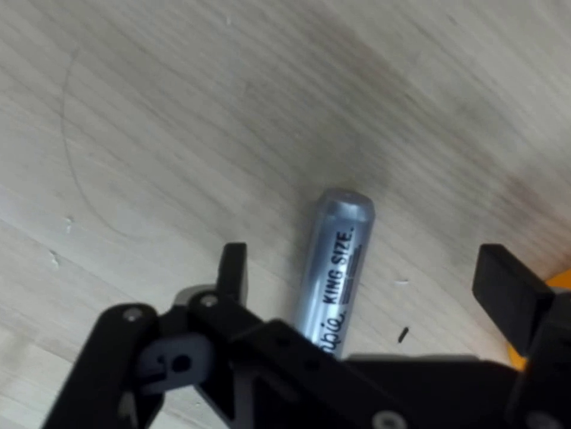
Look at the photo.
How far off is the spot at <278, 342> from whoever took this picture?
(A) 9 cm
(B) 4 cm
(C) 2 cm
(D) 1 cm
(A)
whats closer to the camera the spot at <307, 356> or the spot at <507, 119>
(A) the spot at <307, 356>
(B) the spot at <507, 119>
(A)
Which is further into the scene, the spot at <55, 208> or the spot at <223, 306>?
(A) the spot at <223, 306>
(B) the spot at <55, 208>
(B)
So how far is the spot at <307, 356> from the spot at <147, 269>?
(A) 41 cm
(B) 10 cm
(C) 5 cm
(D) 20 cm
(B)
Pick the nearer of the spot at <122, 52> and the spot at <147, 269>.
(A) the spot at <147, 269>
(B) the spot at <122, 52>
(B)
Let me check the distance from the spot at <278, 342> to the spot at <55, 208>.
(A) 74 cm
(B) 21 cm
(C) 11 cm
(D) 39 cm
(C)
